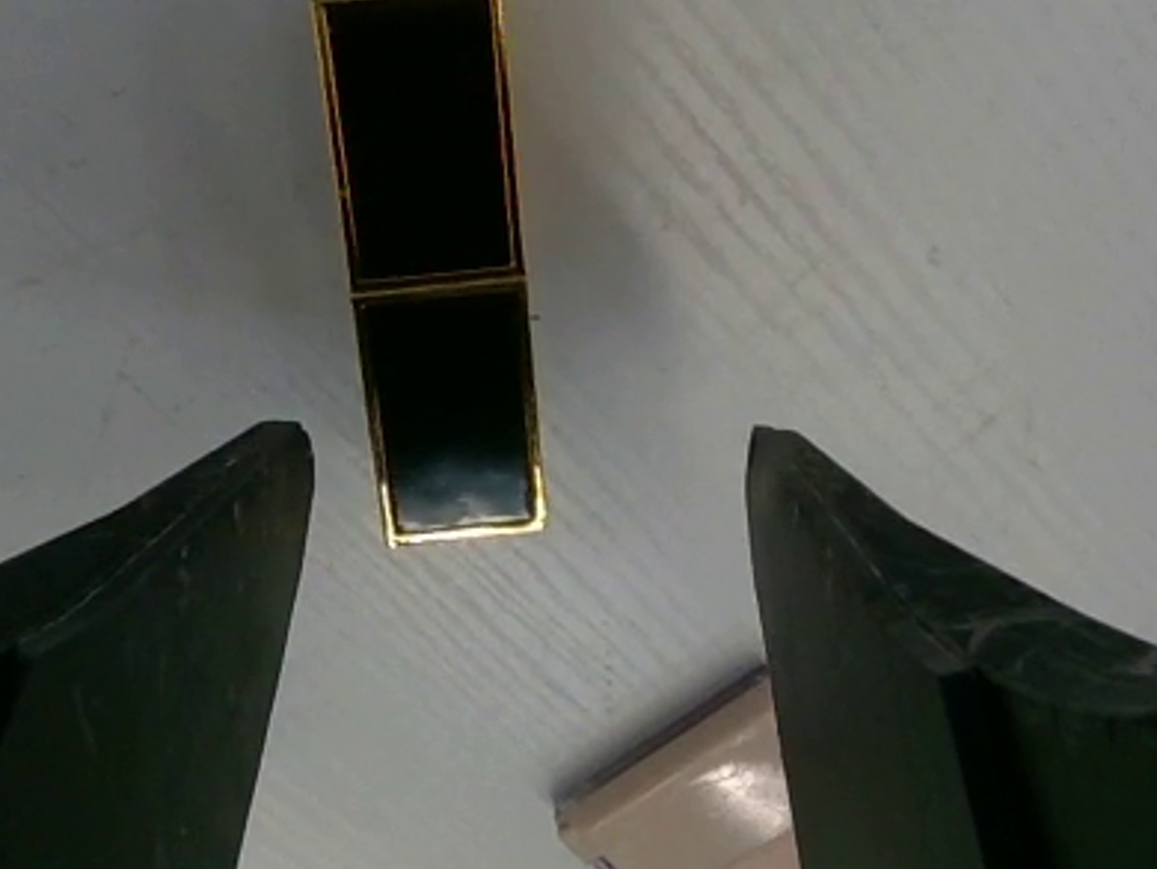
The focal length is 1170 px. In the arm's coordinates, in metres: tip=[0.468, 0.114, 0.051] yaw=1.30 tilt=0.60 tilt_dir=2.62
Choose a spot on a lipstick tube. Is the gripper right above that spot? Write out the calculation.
Lipstick tube: at (428, 256)
Spot straight below the gripper: (514, 421)
Offset right in the image ≈ -0.011 m
Offset up in the image ≈ 0.024 m
Image right, in the arm's axes = (cos(yaw), sin(yaw)) = (cos(1.30), sin(1.30)) = (0.267, 0.964)
Image up, in the arm's axes = (-sin(yaw), cos(yaw)) = (-0.964, 0.267)
Move = offset right * image right + offset up * image up = -0.011 * (0.267, 0.964) + 0.024 * (-0.964, 0.267) = (-0.026, -0.004) m
New position = tip + move = (0.468, 0.114) + (-0.026, -0.004) = (0.442, 0.110) m
Length of the move = sqrt((-0.026)^2 + (-0.004)^2) = 0.026 m
Lined up (within 0.02 m)? 0.026 >= 0.02, so no
